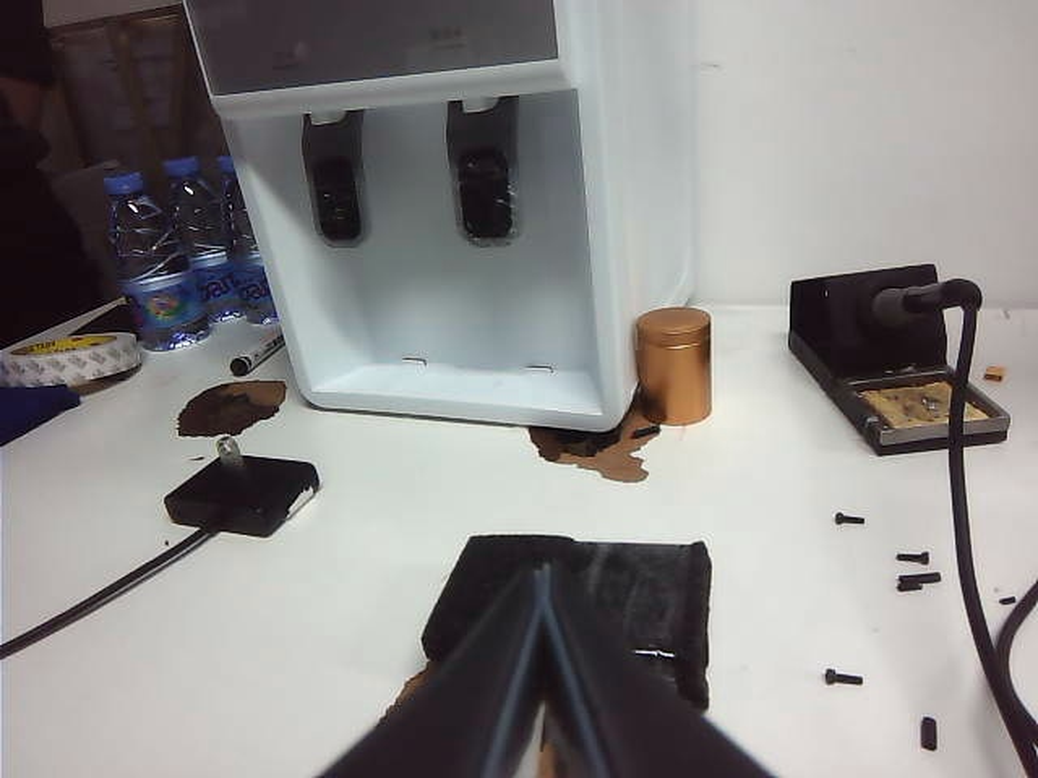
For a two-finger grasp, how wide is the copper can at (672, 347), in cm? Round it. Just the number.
4

